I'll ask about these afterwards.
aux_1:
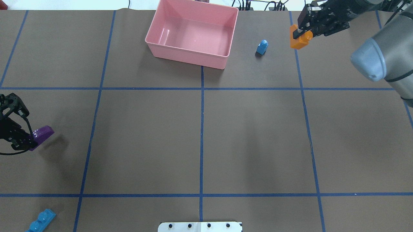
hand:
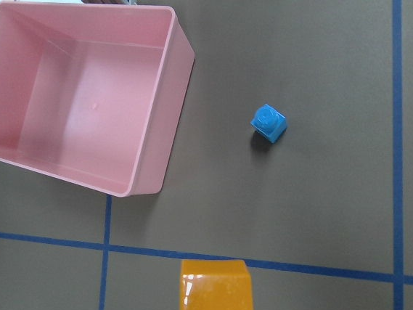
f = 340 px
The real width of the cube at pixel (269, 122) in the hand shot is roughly 3.6 cm.
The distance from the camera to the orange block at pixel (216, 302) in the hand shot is 14.2 cm.
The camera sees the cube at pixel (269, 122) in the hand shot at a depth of 39.9 cm.
